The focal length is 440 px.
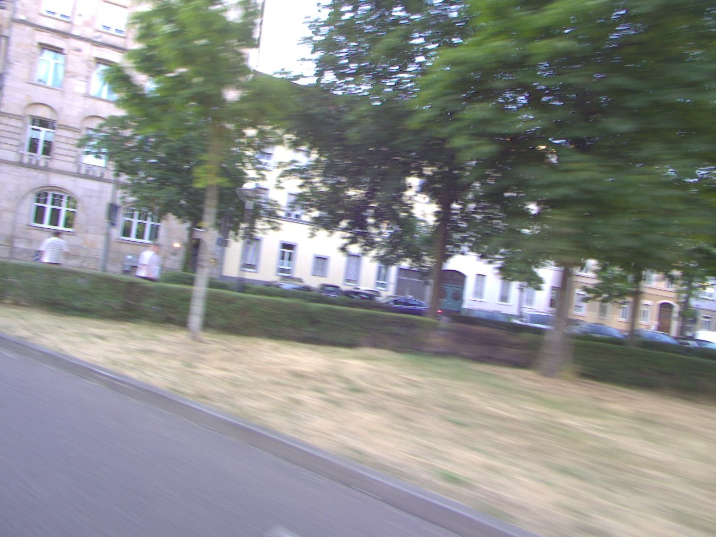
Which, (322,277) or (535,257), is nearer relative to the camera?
(535,257)

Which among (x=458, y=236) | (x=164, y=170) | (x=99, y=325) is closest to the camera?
(x=99, y=325)

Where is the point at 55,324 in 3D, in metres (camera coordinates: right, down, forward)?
(-4.76, 0.86, 7.20)

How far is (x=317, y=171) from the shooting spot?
12882 mm

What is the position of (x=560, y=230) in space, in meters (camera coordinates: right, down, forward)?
(2.94, -0.52, 6.27)

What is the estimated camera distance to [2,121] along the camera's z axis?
89.0 feet

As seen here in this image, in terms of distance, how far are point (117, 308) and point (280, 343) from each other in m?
3.14

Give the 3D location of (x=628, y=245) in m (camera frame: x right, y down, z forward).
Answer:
(3.77, -0.30, 5.98)

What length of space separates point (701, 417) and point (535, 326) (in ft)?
37.2

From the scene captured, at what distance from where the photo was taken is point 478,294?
36094 mm

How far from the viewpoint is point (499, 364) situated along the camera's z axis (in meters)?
8.92

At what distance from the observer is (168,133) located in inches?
288

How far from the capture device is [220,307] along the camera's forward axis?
8.39m

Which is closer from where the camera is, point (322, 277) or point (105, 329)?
point (105, 329)

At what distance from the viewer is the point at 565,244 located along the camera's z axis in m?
6.59

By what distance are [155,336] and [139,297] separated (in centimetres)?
159

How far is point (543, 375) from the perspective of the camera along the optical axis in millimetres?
7626

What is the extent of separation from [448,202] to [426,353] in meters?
4.70

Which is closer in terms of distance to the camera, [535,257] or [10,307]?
[535,257]

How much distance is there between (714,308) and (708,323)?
163cm

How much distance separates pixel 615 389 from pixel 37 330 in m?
9.42

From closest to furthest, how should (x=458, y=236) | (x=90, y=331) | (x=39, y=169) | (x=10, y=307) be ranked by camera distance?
(x=90, y=331), (x=10, y=307), (x=458, y=236), (x=39, y=169)

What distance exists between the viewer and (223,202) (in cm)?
1652
